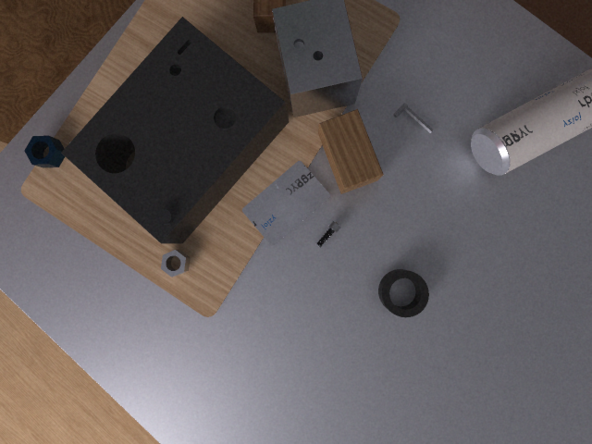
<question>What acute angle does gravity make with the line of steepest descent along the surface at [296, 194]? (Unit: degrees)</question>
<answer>90</answer>
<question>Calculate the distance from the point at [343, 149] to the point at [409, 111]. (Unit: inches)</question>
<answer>3.8</answer>
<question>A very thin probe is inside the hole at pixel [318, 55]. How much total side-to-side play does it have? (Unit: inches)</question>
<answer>0.4</answer>
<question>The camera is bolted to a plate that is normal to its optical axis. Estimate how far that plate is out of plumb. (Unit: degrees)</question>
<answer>85</answer>
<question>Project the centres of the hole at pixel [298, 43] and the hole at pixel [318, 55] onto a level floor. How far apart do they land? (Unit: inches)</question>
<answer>0.9</answer>
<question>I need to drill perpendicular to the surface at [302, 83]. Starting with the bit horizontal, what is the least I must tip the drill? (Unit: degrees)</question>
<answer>90</answer>
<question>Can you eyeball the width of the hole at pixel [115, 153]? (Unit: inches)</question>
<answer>1.6</answer>
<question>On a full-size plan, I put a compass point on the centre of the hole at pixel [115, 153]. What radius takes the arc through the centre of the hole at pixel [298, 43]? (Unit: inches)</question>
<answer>8.2</answer>
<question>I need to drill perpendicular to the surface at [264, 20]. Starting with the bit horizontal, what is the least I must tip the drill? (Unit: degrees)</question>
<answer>1</answer>
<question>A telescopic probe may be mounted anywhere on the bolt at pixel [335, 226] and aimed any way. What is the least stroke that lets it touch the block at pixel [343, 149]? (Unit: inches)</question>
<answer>1.2</answer>
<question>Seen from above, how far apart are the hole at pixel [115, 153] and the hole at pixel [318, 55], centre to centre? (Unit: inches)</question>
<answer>8.6</answer>
